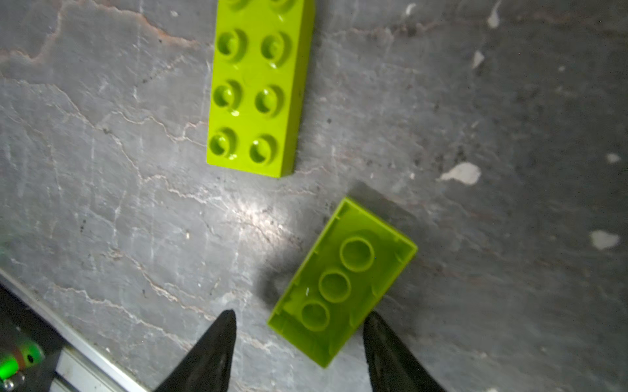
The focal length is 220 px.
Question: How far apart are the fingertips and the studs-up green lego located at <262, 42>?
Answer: 4.0 inches

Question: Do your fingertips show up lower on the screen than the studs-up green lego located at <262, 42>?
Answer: yes

